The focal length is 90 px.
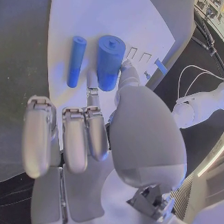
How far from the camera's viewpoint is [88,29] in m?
0.080

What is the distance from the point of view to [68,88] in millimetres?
124

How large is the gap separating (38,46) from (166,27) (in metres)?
0.259

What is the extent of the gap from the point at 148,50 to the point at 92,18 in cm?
15.9

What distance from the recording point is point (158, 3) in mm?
98

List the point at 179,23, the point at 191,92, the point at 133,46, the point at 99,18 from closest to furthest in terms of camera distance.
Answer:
the point at 99,18 → the point at 133,46 → the point at 179,23 → the point at 191,92

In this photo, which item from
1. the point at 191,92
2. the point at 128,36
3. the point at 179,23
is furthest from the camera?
the point at 191,92

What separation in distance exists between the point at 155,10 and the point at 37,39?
0.574 feet

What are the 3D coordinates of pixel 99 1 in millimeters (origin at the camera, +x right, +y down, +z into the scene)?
(-12, -84, 62)

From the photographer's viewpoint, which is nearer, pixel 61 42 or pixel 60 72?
pixel 61 42

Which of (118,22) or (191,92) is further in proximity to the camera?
(191,92)

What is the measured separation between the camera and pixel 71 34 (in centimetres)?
7.3

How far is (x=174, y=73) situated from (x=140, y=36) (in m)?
0.692

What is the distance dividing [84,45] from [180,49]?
2.176ft

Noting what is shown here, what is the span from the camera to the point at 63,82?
0.361 ft

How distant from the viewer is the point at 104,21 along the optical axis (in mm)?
82

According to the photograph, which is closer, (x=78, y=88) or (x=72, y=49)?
(x=72, y=49)

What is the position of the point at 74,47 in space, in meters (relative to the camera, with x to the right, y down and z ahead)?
(-0.036, -0.049, 0.075)

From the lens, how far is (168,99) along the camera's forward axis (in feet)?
2.389

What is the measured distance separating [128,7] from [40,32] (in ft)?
0.335

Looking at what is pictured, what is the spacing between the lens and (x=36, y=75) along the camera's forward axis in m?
0.080

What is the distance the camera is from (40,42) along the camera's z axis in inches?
2.39

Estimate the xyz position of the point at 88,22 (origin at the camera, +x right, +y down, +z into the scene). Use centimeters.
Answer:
(-2.4, -7.2, 7.4)
